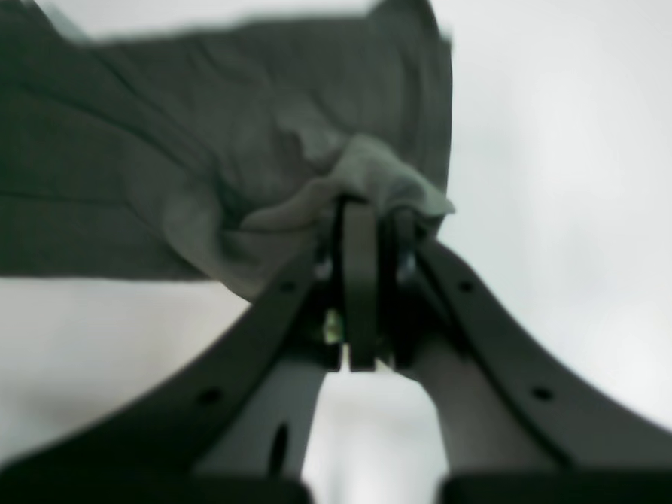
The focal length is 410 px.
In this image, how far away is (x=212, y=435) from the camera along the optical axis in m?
0.05

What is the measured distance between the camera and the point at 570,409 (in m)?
0.05

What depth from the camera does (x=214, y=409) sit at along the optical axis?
0.190 ft

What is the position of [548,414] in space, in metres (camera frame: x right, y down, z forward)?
(0.028, 0.021, 0.052)

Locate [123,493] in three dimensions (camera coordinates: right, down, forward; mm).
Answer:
(-20, 23, 41)

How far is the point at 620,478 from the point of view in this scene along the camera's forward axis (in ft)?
0.12

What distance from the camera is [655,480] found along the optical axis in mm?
35

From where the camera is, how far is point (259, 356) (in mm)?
68

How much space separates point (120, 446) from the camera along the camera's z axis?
53 mm

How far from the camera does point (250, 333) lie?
74mm

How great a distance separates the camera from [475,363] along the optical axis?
6.4cm

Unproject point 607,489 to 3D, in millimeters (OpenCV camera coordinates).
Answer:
(25, 22, 36)
